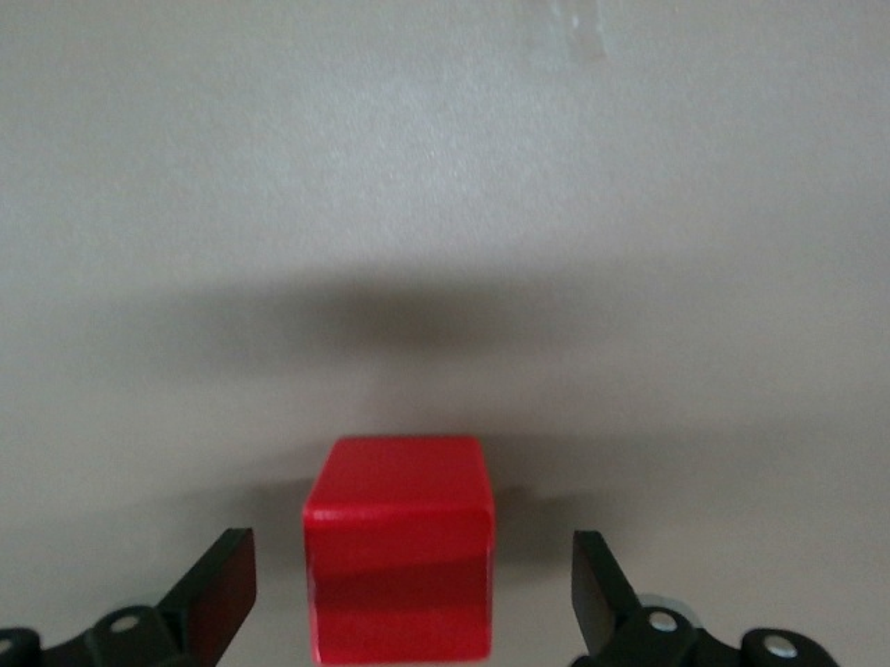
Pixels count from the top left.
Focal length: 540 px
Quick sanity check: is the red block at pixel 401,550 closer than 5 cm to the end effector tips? Yes
